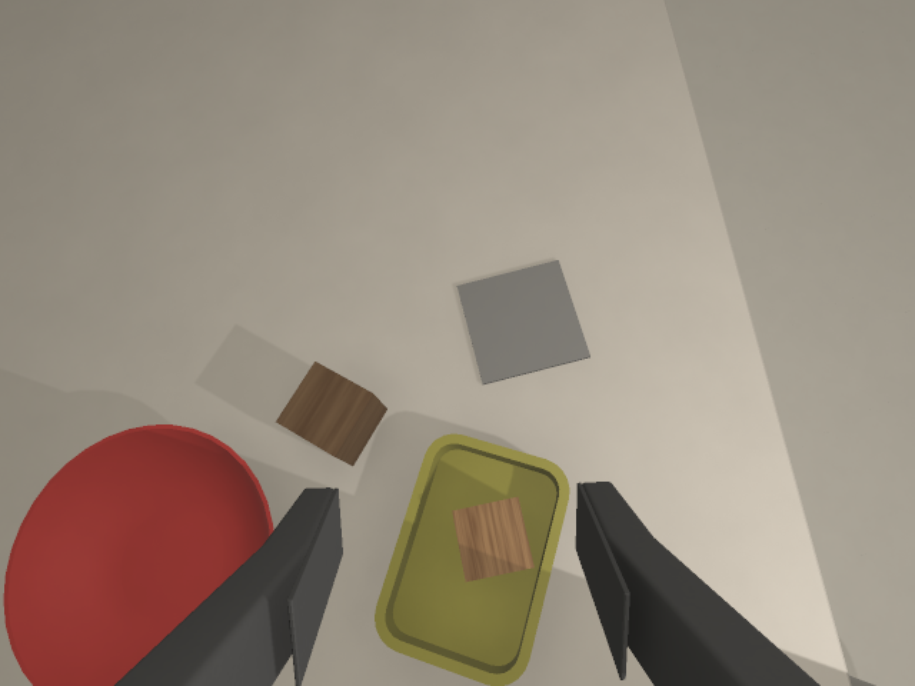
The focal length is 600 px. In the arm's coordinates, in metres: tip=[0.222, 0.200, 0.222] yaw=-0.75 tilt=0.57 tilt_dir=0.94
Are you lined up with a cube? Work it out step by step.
Cube: at (492, 539)
Spot straight below the gripper: (497, 539)
Error right in the image: about -0.003 m
Error up in the image: about 0.000 m
Image right, in the arm's axes = (cos(yaw), sin(yaw)) = (cos(-0.75), sin(-0.75)) = (0.732, -0.682)
Image up, in the arm's axes = (-sin(yaw), cos(yaw)) = (0.682, 0.732)
Move = error right * image right + error up * image up = -0.003 * (0.732, -0.682) + 0.000 * (0.682, 0.732) = (-0.002, 0.002) m
Goal = tip + move = (0.222, 0.200) + (-0.002, 0.002) = (0.220, 0.202) m
Distance to move = sqrt((-0.002)^2 + 0.002^2) = 0.003 m
Lined up (within 0.02 m)? 0.003 < 0.02, so yes
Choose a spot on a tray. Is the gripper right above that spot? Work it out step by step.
Tray: at (431, 568)
Spot straight below the gripper: (497, 539)
Error right in the image: about -0.049 m
Error up in the image: about -0.017 m
Image right, in the arm's axes = (cos(yaw), sin(yaw)) = (cos(-0.75), sin(-0.75)) = (0.732, -0.682)
Image up, in the arm's axes = (-sin(yaw), cos(yaw)) = (0.682, 0.732)
Move = error right * image right + error up * image up = -0.049 * (0.732, -0.682) + (-0.017) * (0.682, 0.732) = (-0.047, 0.021) m
Goal = tip + move = (0.222, 0.200) + (-0.047, 0.021) = (0.175, 0.221) m
Distance to move = sqrt((-0.047)^2 + 0.021^2) = 0.051 m
Lined up (within 0.02 m)? 0.051 >= 0.02, so no
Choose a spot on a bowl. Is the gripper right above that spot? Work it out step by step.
Bowl: at (126, 550)
Spot straight below the gripper: (497, 539)
Error right in the image: about -0.275 m
Error up in the image: about 0.000 m
Image right, in the arm's axes = (cos(yaw), sin(yaw)) = (cos(-0.75), sin(-0.75)) = (0.732, -0.682)
Image up, in the arm's axes = (-sin(yaw), cos(yaw)) = (0.682, 0.732)
Move = error right * image right + error up * image up = -0.275 * (0.732, -0.682) + 0.000 * (0.682, 0.732) = (-0.201, 0.188) m
Goal = tip + move = (0.222, 0.200) + (-0.201, 0.188) = (0.021, 0.388) m
Distance to move = sqrt((-0.201)^2 + 0.188^2) = 0.275 m
Lined up (within 0.02 m)? 0.275 >= 0.02, so no
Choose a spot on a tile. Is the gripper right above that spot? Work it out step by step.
Tile: at (522, 322)
Spot straight below the gripper: (497, 539)
Error right in the image: about 0.026 m
Error up in the image: about 0.163 m
Image right, in the arm's axes = (cos(yaw), sin(yaw)) = (cos(-0.75), sin(-0.75)) = (0.732, -0.682)
Image up, in the arm's axes = (-sin(yaw), cos(yaw)) = (0.682, 0.732)
Move = error right * image right + error up * image up = 0.026 * (0.732, -0.682) + 0.163 * (0.682, 0.732) = (0.130, 0.102) m
Goal = tip + move = (0.222, 0.200) + (0.130, 0.102) = (0.352, 0.302) m
Distance to move = sqrt(0.130^2 + 0.102^2) = 0.165 m
Lined up (within 0.02 m)? 0.165 >= 0.02, so no
